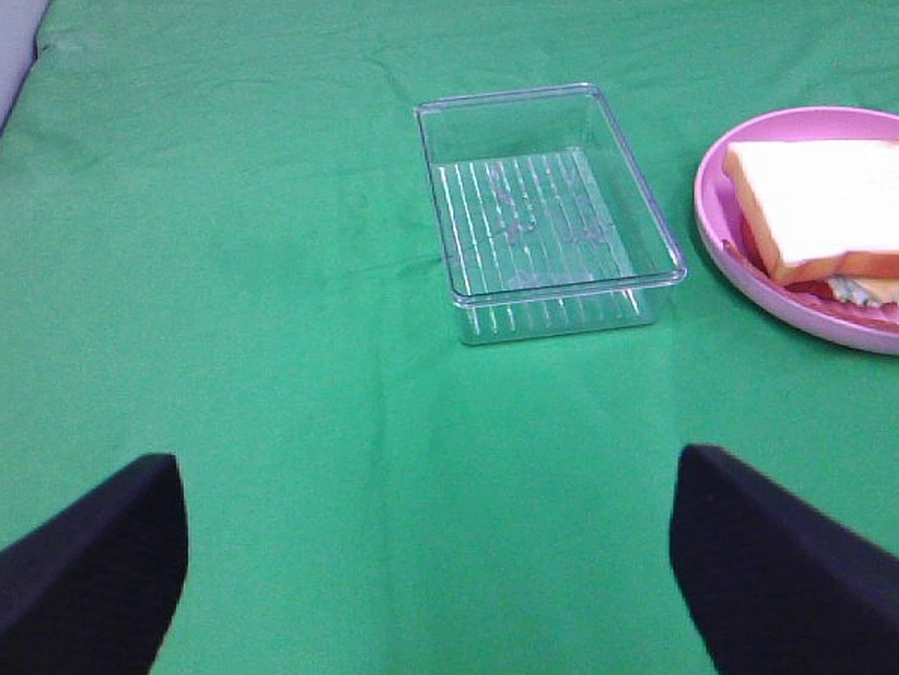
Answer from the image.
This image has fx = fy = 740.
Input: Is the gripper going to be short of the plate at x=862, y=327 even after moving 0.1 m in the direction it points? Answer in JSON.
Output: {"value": true}
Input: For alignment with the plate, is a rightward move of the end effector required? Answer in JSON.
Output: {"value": true}
